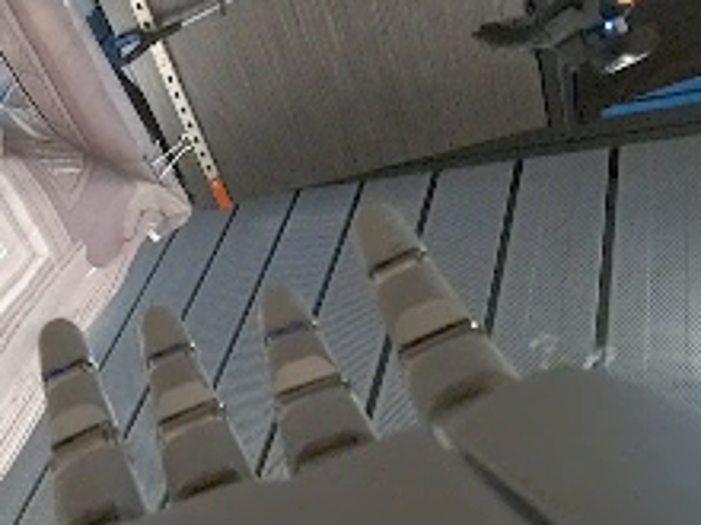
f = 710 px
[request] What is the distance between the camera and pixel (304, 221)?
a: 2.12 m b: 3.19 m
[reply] a
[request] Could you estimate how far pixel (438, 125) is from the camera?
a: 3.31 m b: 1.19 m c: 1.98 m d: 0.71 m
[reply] c
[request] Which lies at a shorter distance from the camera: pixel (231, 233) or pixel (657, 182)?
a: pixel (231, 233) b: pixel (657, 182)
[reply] b
